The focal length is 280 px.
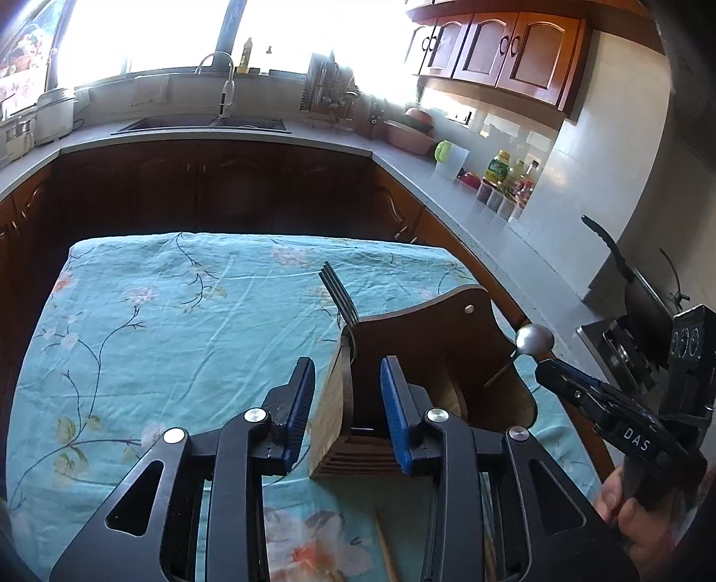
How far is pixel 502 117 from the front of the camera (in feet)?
3.215

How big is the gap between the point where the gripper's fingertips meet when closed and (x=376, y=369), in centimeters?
5.7

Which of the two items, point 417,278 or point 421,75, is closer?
point 417,278

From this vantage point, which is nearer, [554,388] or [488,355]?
[554,388]

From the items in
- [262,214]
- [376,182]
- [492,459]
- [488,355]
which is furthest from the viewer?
[262,214]

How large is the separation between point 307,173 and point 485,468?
1.167 meters

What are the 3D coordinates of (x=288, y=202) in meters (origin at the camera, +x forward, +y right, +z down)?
(1.144, -0.243, -0.398)

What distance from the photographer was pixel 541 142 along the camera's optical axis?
0.812 m

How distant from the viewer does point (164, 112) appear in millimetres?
1027

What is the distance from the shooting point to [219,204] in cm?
105.1

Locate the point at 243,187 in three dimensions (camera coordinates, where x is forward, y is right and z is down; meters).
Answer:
(1.033, -0.420, -0.442)

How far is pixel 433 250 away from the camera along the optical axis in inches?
23.62

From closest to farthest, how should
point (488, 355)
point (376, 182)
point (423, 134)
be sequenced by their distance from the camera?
point (488, 355) → point (376, 182) → point (423, 134)

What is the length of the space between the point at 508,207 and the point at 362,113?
940mm

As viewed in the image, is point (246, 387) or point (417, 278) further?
point (417, 278)

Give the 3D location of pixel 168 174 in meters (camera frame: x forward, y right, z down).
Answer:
(0.876, -0.710, -0.483)

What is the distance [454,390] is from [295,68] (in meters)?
1.770

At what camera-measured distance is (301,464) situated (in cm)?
21.6

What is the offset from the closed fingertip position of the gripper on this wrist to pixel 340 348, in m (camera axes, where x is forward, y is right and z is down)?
(0.032, -0.002, -0.002)

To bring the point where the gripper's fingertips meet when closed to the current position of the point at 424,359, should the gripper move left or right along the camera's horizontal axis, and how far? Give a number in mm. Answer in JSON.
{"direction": "right", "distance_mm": 54}

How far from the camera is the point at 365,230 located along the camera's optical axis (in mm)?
1134

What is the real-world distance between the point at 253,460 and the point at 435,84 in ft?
6.263

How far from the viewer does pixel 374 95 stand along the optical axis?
4.019 feet

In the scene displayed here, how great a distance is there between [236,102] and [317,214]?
80.3 centimetres

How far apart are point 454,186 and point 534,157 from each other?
1.358 feet

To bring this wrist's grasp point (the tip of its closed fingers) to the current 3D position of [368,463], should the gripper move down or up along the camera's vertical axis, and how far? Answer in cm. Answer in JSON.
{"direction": "down", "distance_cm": 8.5}

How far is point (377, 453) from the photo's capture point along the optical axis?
0.493ft
